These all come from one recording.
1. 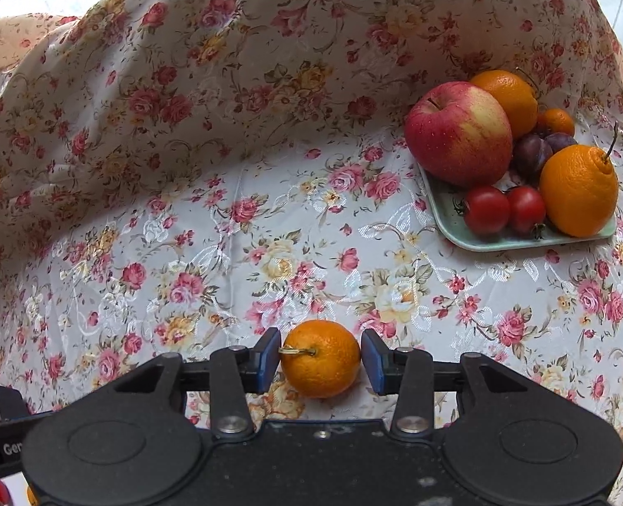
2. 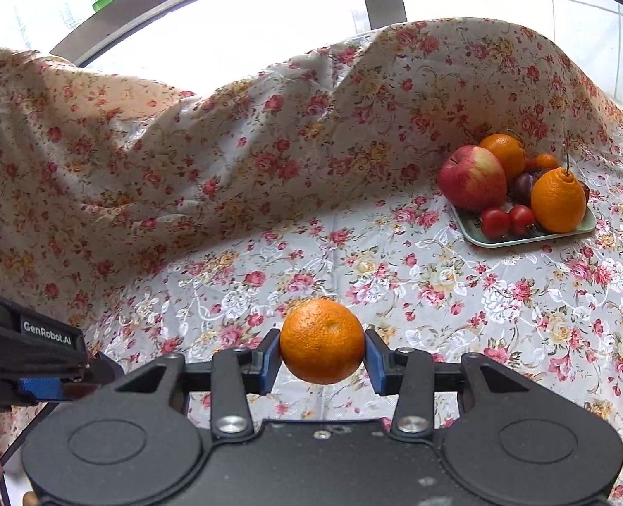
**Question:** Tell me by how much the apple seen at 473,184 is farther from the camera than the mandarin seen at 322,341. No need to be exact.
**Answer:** 160 millimeters

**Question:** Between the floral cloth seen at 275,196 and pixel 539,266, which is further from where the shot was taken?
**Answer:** the floral cloth seen at 275,196

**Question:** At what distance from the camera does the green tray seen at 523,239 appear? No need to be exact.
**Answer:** 262 millimeters

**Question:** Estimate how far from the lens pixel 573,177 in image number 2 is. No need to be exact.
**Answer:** 226 millimeters

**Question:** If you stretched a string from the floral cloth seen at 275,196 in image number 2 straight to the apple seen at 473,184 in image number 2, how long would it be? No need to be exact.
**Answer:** 243 millimeters

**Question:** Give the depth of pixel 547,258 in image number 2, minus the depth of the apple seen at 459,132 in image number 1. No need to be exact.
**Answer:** 91 millimeters

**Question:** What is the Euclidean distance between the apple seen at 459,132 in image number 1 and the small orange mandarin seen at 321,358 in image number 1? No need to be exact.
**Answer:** 149 millimeters

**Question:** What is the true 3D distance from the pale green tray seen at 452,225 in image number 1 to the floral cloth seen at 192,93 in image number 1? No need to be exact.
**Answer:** 221 millimeters

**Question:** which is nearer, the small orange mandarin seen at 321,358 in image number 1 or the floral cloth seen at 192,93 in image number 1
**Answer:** the small orange mandarin

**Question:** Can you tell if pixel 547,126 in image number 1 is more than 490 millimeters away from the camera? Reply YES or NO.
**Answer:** NO

